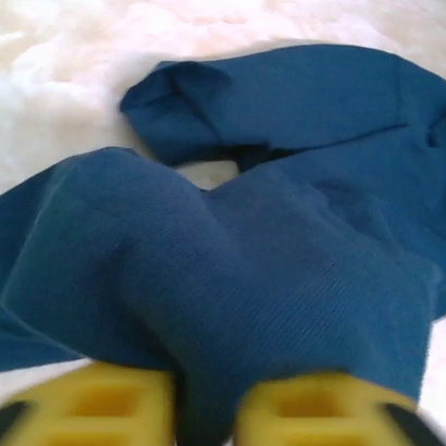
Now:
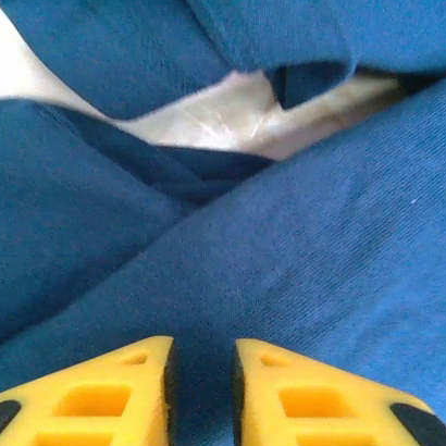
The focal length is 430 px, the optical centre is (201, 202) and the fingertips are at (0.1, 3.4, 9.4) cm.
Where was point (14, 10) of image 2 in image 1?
[129, 113]
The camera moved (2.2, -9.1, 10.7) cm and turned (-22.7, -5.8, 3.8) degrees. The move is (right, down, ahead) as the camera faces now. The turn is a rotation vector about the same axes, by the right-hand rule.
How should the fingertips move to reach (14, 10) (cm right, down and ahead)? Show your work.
In image 1: (129, 113)
Lens distortion: small
With the camera's turn undone = (129, 113) rotated by (22.7, 5.8, -3.8) degrees = (152, -85)
Shift in x = 152 - 14 = 138 px
Pixels from centre = 152 - 201 = -49 px
Depth = (focal length * move right - pixels from centre * move ahead) / shift = (430 * 2.2 - (-49) * 10.7) / 138 = (946 - (-524.3)) / 138 = 1470.3 / 138 = 10.7 cm
Right of the camera = (x - centre x) * depth / focal length = (14 - 201) * 10.7 / 430 = -4.7 cm
Down from the camera = (y - centre y) * depth / focal length = (10 - 202) * 10.7 / 430 = -4.8 cm
Offset = (right, down, depth) - fingertips = (-4.7, -4.8, 10.7) - (0.1, 3.4, 9.4) = (-4.8, -8.2, 1.3) cm
Between the fingers? no
